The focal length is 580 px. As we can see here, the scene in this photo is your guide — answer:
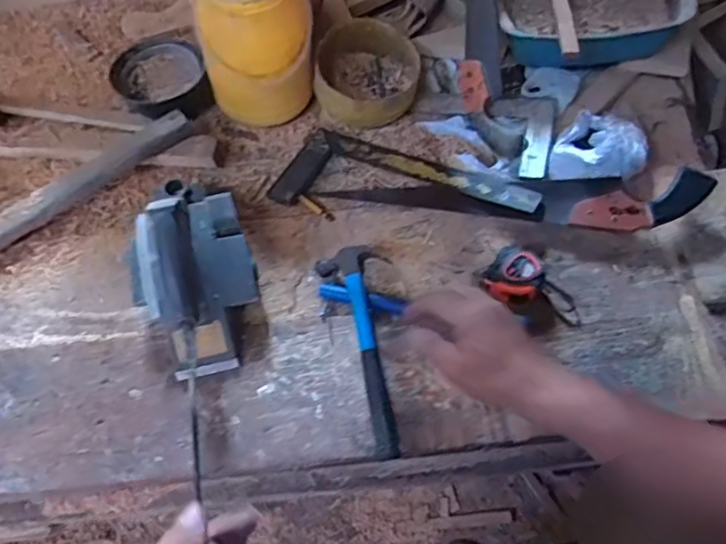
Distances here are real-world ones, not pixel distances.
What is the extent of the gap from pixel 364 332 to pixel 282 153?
357 mm

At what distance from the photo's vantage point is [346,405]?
0.698 metres

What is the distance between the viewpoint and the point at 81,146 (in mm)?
885

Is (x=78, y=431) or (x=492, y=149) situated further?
(x=492, y=149)

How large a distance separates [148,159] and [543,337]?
2.020 ft

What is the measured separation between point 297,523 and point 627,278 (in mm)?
977

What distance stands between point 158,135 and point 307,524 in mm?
969

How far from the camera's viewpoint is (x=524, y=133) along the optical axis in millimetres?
885

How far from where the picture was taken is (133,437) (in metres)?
0.686

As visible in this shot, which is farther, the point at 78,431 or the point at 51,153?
the point at 51,153

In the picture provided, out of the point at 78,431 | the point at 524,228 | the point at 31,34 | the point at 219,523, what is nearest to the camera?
the point at 219,523

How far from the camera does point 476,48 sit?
899 mm

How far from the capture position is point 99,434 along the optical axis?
2.265 ft

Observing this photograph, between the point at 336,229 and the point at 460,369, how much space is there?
0.371 meters

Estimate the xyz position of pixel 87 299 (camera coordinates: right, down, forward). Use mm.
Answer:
(-371, 38, 781)

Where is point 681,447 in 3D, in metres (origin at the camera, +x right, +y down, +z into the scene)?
(0.230, 0.127, 0.416)

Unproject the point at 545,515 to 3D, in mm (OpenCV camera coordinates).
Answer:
(429, 574, 1349)

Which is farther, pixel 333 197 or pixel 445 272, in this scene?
pixel 333 197

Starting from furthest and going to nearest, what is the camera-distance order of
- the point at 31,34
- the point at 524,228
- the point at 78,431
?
the point at 31,34 > the point at 524,228 > the point at 78,431

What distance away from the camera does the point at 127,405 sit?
704 millimetres

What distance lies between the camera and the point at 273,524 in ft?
4.419

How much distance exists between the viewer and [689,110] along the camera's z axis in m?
0.930

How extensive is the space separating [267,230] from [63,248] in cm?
29.0
